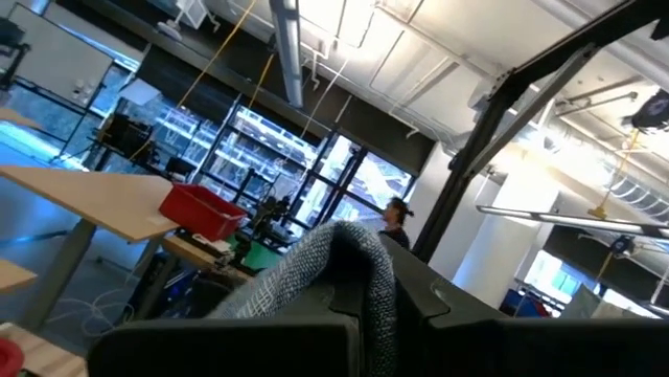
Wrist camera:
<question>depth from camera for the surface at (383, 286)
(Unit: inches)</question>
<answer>3.0 inches</answer>
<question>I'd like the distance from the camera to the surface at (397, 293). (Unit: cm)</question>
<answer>7.2 centimeters</answer>
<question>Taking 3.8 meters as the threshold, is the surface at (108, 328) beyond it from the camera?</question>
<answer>No</answer>
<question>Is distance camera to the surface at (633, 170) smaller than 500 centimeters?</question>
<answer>Yes</answer>
